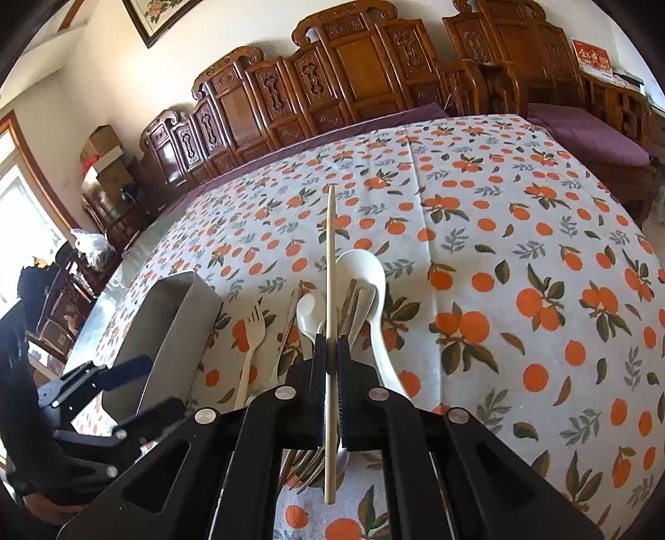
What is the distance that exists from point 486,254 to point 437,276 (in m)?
0.06

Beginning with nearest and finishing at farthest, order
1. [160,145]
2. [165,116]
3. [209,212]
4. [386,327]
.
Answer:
[386,327] → [209,212] → [165,116] → [160,145]

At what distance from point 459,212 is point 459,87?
0.68 meters

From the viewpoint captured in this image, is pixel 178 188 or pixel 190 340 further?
pixel 178 188

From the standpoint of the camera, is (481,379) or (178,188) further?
(178,188)

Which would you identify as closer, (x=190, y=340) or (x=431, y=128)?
(x=190, y=340)

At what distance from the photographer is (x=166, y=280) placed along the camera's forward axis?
1.032ft

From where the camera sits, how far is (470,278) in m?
0.20

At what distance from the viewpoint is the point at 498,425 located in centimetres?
11.9

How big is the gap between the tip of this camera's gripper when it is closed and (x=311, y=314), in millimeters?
91

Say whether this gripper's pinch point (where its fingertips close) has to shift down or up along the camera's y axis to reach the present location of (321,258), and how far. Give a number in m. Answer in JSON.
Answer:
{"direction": "up", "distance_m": 0.061}

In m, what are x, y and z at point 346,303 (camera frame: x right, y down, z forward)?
(0.013, 0.019, 0.220)

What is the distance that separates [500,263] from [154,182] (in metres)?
2.25

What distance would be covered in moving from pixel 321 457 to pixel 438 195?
0.998 ft

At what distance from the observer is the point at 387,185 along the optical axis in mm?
344

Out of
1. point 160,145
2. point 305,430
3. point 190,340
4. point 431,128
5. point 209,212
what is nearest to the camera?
point 305,430

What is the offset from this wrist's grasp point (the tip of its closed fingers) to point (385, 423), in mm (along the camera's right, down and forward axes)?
(16, 7, -61)

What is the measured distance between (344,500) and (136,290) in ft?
2.03

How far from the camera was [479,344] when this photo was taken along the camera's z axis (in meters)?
0.16

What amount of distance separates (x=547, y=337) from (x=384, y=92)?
120.1 cm

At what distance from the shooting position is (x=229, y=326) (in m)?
0.28

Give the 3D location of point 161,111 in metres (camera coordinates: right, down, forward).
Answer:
(-1.192, -1.180, 1.200)

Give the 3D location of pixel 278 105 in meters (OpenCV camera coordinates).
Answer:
(-0.271, -0.900, 1.078)

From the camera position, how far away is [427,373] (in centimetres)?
16.5

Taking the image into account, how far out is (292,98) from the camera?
1039 millimetres

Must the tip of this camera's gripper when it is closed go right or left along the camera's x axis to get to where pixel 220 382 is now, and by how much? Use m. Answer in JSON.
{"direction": "left", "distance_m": 0.113}

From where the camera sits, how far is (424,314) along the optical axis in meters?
0.20
